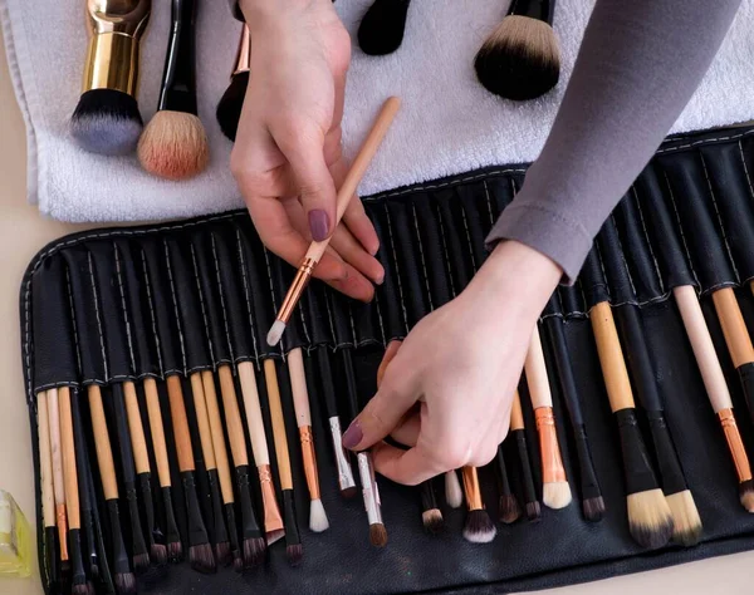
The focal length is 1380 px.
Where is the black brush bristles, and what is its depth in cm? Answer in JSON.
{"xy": [107, 122], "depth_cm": 80.1}
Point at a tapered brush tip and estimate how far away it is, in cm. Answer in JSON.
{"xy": [519, 59], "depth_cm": 80.2}
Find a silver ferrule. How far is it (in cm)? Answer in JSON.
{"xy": [341, 456], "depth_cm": 75.5}
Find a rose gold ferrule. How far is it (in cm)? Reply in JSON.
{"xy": [549, 446], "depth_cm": 74.6}
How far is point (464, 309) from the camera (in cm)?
66.6
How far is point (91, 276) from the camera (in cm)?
80.4
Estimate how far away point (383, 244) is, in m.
0.805
